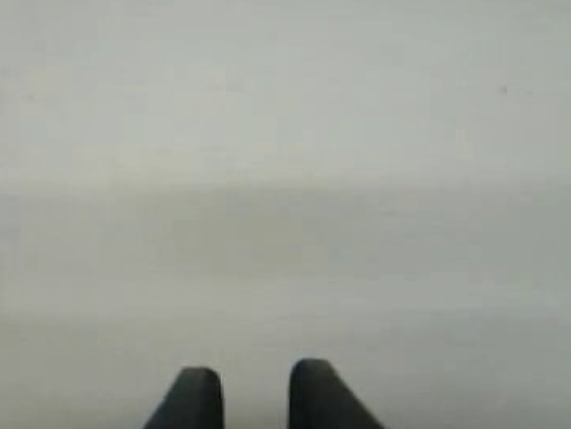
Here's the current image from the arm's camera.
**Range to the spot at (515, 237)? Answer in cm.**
21.7 cm

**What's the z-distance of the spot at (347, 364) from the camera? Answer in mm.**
218 mm

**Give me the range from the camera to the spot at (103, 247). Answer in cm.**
21.4 cm

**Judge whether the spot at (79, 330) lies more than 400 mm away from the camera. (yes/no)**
no

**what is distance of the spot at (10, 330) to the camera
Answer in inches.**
8.5 in

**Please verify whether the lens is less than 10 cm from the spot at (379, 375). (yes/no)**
no

